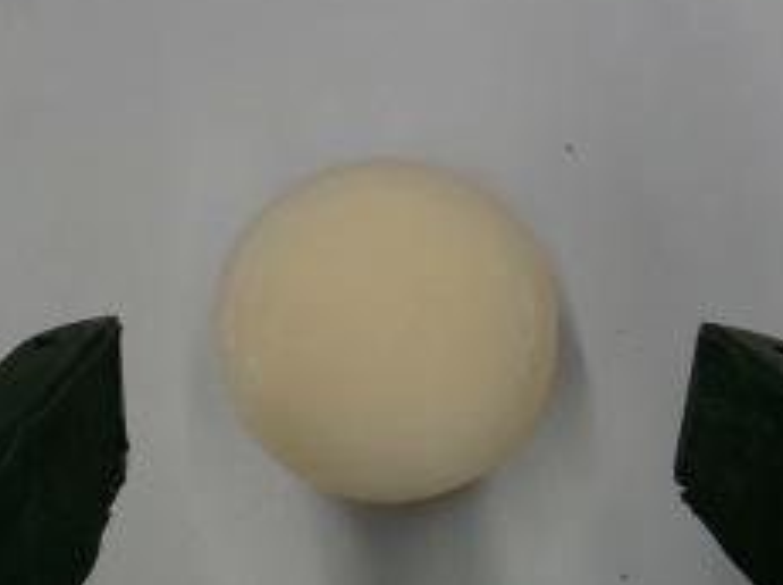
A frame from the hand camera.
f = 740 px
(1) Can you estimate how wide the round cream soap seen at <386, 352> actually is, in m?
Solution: approximately 0.062 metres
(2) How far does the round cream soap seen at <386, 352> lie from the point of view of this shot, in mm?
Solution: approximately 129 millimetres
